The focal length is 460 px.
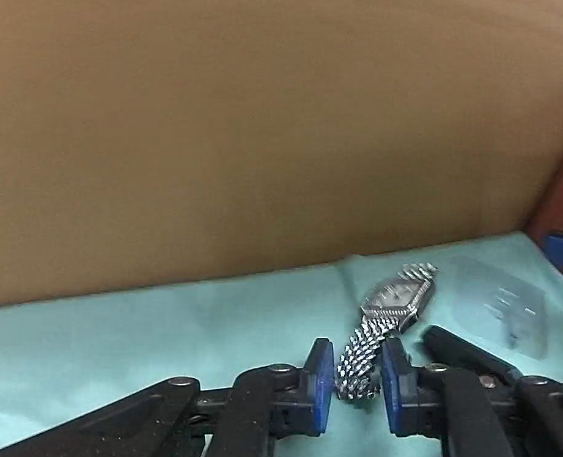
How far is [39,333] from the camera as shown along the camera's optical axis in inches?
6.36

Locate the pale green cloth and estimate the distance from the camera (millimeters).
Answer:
(58, 363), 153 millimeters

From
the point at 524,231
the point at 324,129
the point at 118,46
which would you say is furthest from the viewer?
the point at 524,231

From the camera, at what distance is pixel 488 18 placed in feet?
0.479

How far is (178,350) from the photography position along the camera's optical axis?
0.550 feet

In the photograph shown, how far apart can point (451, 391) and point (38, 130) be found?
0.142m

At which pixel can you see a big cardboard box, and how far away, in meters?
[242, 39], 0.132 meters

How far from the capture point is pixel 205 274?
7.80 inches

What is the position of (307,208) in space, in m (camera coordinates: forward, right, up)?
(0.189, 0.011, 0.008)

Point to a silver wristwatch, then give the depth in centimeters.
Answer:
(395, 314), 17.6 centimeters

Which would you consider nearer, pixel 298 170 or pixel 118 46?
pixel 118 46

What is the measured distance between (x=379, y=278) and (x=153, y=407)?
0.142 meters

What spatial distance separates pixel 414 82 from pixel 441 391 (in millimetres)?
114

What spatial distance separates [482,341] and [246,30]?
162mm

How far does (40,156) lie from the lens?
13.9cm

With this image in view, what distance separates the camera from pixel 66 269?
17.1 centimetres

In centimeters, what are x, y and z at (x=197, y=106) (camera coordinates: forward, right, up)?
(14.4, -2.8, 3.9)

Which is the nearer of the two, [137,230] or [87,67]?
[87,67]

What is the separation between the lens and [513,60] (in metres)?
0.163

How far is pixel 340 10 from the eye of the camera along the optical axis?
0.132 m
